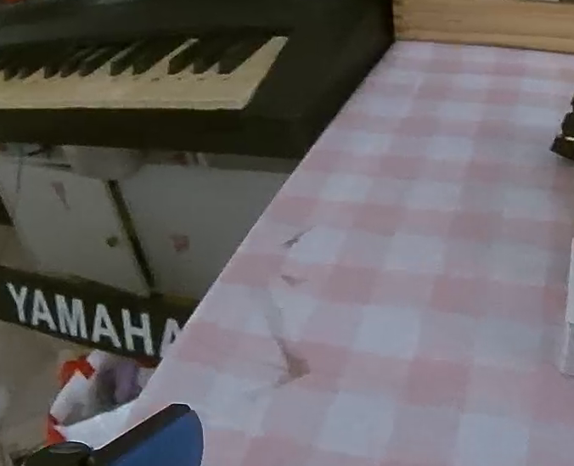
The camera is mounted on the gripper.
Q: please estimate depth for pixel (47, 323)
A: about 102.2 centimetres
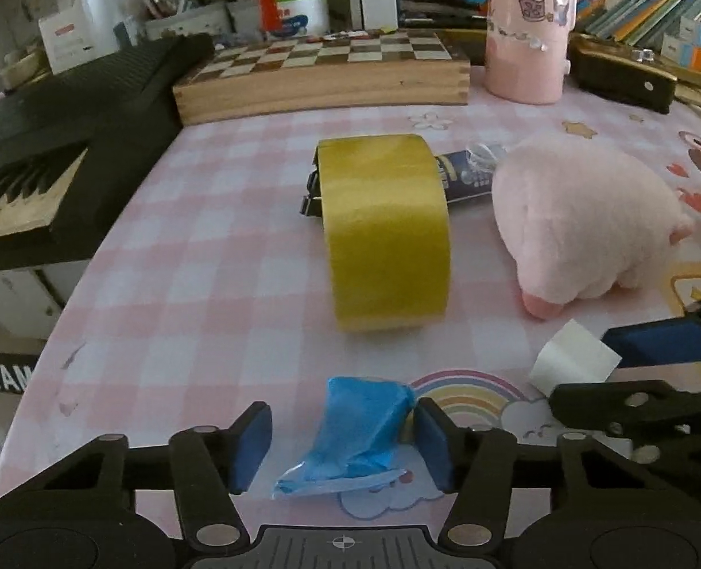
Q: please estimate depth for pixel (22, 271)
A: about 82.4 centimetres
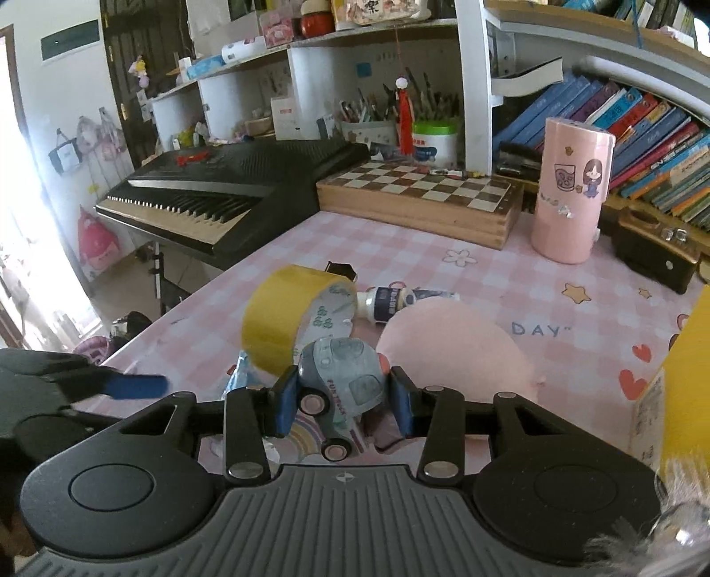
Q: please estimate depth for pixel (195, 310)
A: about 34.9 centimetres
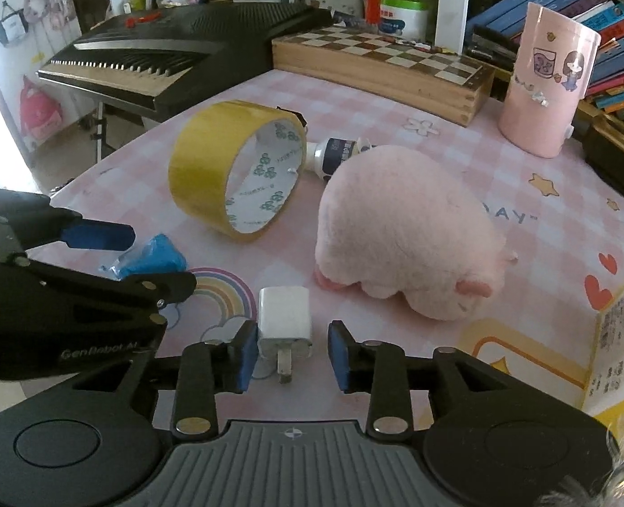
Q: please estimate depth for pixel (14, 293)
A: about 8.2 centimetres
